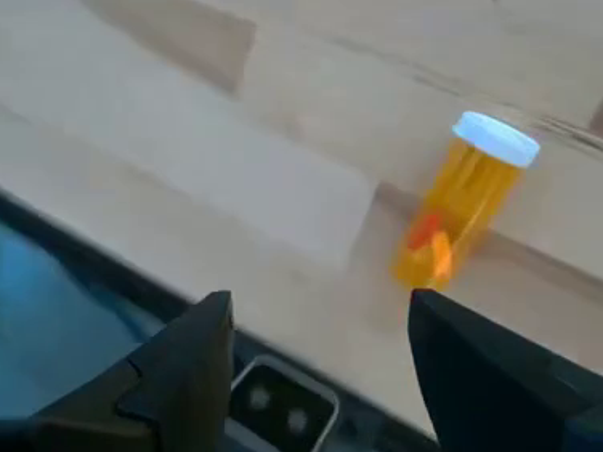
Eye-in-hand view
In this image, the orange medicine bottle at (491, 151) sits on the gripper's right.
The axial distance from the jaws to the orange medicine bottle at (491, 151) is 3 inches.
